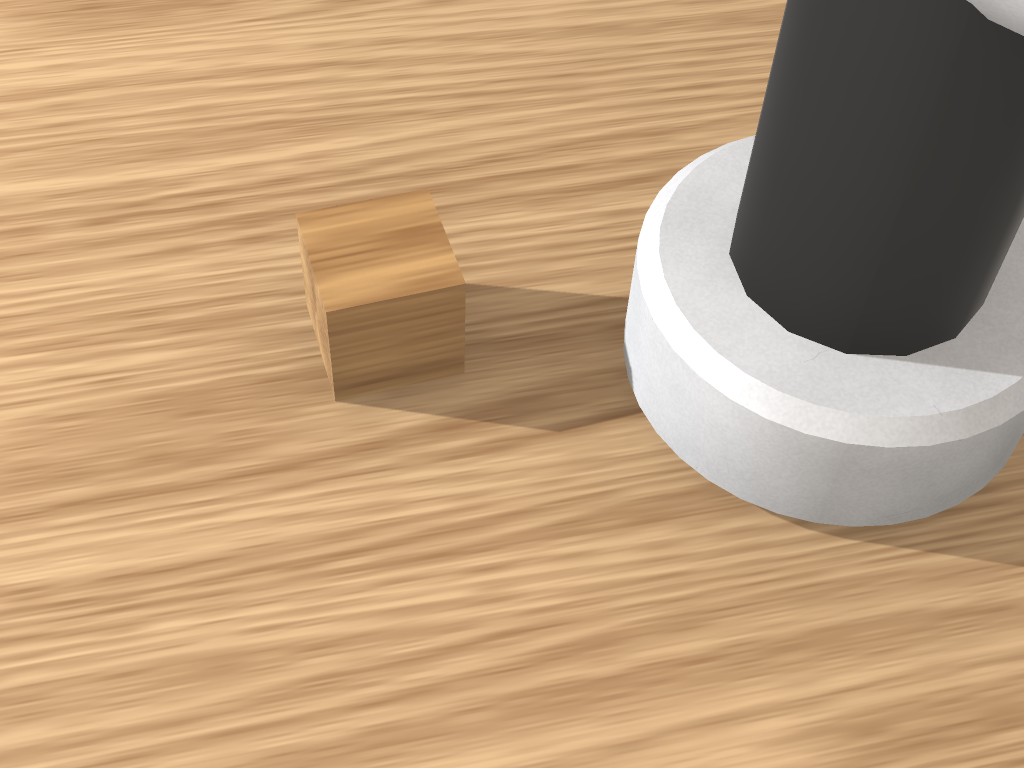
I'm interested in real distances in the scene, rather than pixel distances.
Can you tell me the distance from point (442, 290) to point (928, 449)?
99 mm

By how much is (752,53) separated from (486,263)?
10.9 cm

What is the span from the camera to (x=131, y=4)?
1.223 feet

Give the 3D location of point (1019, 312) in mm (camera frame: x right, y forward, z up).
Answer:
(100, 266, 14)

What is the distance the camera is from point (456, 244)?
12.61 inches

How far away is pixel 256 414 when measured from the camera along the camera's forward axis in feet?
0.94

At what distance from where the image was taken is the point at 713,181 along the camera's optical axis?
0.938 feet

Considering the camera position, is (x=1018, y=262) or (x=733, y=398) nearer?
(x=733, y=398)

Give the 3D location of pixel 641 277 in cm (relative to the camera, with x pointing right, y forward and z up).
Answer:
(2.6, 27.3, 2.2)

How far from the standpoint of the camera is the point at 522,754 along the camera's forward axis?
242 mm

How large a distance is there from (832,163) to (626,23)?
163 millimetres

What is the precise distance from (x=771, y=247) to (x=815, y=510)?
0.177 ft

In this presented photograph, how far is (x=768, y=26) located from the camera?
0.38 metres

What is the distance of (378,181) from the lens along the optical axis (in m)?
0.33

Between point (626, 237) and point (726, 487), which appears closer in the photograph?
point (726, 487)

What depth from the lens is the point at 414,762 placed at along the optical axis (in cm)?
24.0

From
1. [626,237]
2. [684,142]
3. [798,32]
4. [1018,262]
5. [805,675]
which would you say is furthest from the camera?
[684,142]

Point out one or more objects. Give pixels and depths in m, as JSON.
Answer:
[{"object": "block", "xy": [383, 293], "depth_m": 0.271}]
